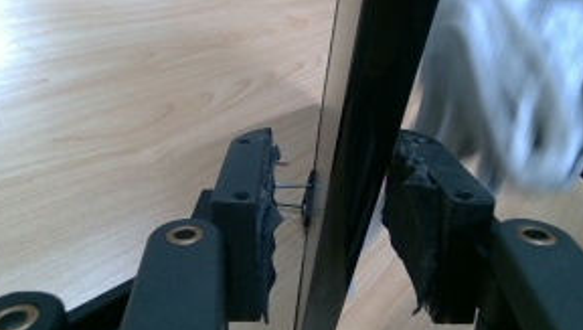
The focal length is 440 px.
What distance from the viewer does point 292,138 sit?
0.394 m

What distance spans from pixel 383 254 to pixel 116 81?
0.841 ft

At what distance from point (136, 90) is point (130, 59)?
0.038 meters

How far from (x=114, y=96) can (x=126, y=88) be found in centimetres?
1.5

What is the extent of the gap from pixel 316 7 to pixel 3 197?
45.4 cm

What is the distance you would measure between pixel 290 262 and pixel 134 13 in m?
0.288

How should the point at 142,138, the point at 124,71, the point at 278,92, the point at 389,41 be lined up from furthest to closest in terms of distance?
the point at 278,92 > the point at 124,71 > the point at 142,138 > the point at 389,41

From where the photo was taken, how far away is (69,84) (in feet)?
1.094

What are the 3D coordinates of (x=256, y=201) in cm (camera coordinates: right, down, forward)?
(-0.6, 0.6, 7.8)

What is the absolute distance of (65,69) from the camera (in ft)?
1.118

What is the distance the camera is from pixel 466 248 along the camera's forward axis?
3.08 inches

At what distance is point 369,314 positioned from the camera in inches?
12.13

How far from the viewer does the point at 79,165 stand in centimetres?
29.2

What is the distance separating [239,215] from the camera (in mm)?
77

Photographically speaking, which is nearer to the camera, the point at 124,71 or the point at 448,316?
the point at 448,316

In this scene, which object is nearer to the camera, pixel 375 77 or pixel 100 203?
pixel 375 77

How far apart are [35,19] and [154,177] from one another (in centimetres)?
18.6

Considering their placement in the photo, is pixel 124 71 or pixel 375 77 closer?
pixel 375 77

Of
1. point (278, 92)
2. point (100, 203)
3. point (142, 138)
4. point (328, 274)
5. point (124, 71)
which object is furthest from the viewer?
point (278, 92)

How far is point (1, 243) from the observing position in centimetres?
24.1

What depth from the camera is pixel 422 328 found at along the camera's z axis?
1.042 ft

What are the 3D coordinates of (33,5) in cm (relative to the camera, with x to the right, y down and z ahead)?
(-22.5, -14.0, 37.5)

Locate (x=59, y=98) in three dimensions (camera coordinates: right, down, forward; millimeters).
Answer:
(-172, -50, 321)
